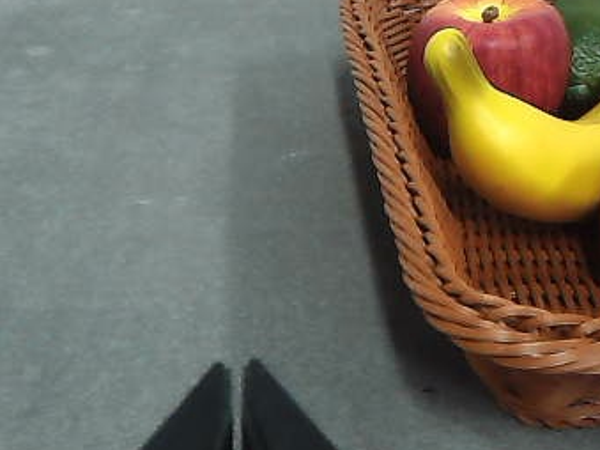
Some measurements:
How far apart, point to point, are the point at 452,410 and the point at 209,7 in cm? The distance from the point at 452,410 to the point at 209,7 is 39.5 cm.
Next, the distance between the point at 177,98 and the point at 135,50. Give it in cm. distance from the point at 177,98 to the point at 135,50 is roughly 7.9 cm
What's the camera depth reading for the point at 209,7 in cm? The point at 209,7 is at a depth of 57.8 cm.
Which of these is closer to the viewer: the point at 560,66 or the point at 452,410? For the point at 560,66 versus the point at 452,410, closer to the camera is the point at 452,410.
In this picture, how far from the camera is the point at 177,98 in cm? The picture puts the point at 177,98 at a depth of 45.4 cm.
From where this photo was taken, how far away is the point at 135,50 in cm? The point at 135,50 sits 51.1 cm from the camera.
